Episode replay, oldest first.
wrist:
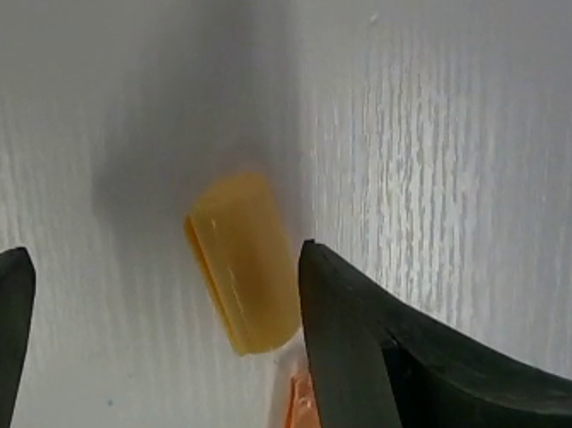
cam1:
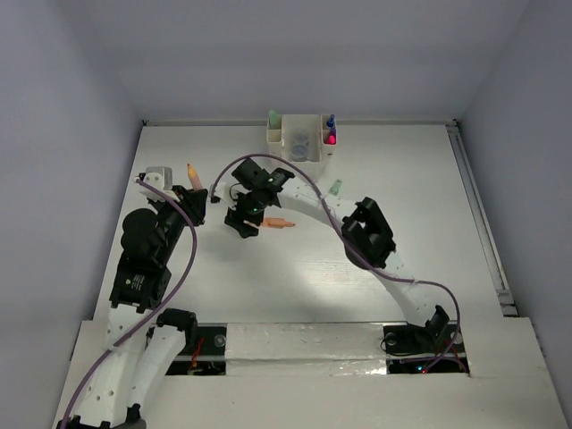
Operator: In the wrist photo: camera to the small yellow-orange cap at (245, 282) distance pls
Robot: I'd estimate 158 mm.
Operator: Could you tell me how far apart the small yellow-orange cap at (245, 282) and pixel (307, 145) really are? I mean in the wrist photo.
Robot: Looks like 36 mm.
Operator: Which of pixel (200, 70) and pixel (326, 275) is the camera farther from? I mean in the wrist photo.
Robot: Pixel (200, 70), it's more distant.
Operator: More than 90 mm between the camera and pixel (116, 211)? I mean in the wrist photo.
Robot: Yes.
